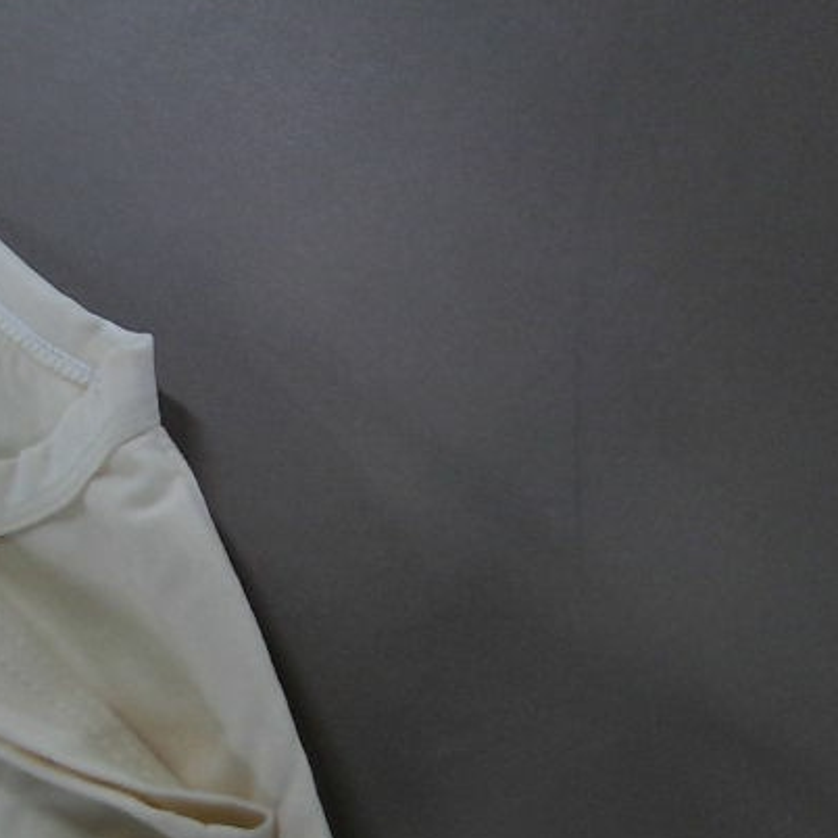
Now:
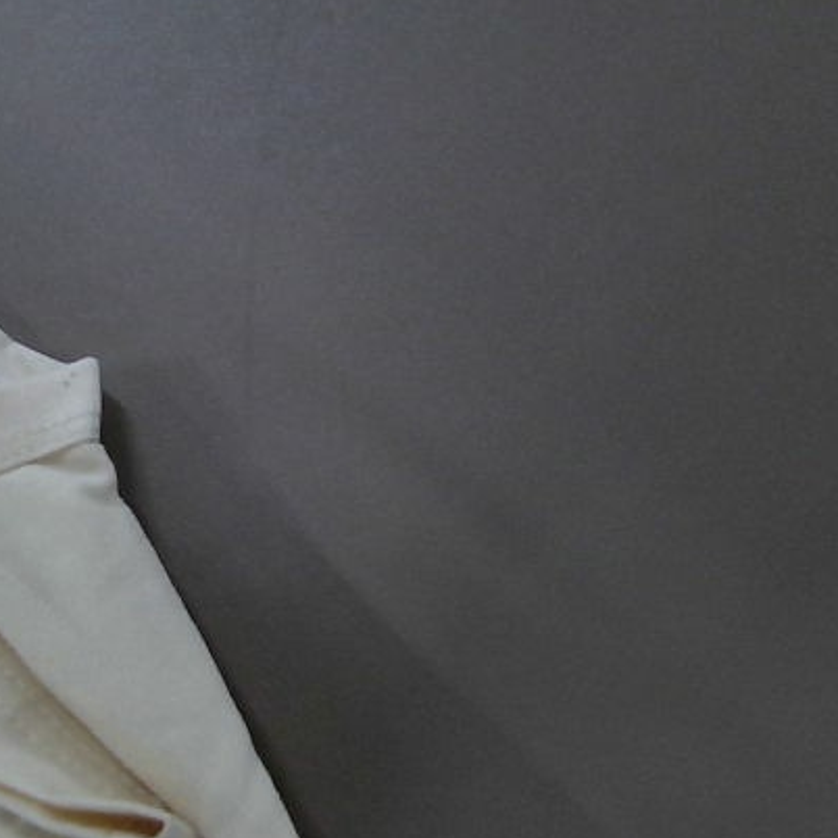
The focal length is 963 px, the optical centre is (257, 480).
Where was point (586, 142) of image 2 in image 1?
out of view
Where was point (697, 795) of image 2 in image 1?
out of view
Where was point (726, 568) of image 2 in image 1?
out of view
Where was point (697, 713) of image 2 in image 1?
out of view
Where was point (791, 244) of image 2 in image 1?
out of view
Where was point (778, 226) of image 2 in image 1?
out of view
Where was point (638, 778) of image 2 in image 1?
out of view
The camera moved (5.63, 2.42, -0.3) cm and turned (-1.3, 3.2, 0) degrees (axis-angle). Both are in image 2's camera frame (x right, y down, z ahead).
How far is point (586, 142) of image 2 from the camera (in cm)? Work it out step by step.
In image 1: out of view, so can't triangulate
Depth ~ 20.4 cm
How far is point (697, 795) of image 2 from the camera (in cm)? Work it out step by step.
In image 1: out of view, so can't triangulate
Depth ~ 18.4 cm
